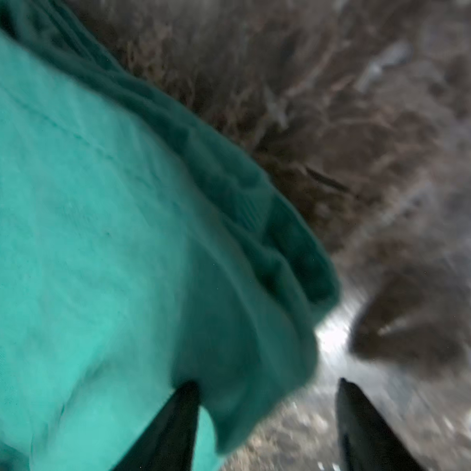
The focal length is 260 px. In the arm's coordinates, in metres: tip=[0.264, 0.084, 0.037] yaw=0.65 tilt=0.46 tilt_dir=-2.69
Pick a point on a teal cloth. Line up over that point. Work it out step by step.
Teal cloth: at (96, 275)
Spot straight below the gripper: (292, 339)
Offset right in the image ≈ -0.081 m
Offset up in the image ≈ 0.026 m
Image right, in the arm's axes = (cos(yaw), sin(yaw)) = (cos(0.65), sin(0.65)) = (0.796, 0.605)
Image up, in the arm's axes = (-sin(yaw), cos(yaw)) = (-0.605, 0.796)
Move = offset right × image right + offset up × image up = -0.081 × (0.796, 0.605) + 0.026 × (-0.605, 0.796) = (-0.080, -0.028) m
Target = tip + move = (0.264, 0.084) + (-0.080, -0.028) = (0.184, 0.056) m
Distance to move = √((-0.080)² + (-0.028)²) = 0.085 m
Lined up before the move (within 0.02 m)? 0.085 ≥ 0.02, so no
